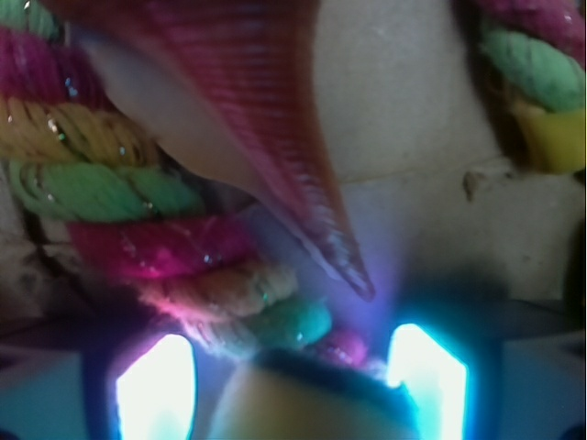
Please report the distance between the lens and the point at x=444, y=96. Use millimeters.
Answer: 55
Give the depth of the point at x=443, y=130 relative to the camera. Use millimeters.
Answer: 57
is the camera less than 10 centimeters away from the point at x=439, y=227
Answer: yes
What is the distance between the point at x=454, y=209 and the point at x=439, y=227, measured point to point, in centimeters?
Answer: 0.5
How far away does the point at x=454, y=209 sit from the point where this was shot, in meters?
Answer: 0.062
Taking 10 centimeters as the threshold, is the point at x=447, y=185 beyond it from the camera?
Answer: no
